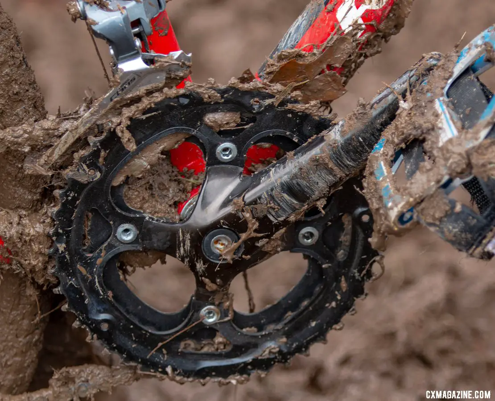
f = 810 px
The real-world width of the crank bolt @ (220, 244) is close to 2.3 cm.
The real-world width of the large outer chainring @ (235, 327) is close to 19.8 cm.
Measured along its longest side, the silver metal part @ (126, 87) is about 10.2 cm.
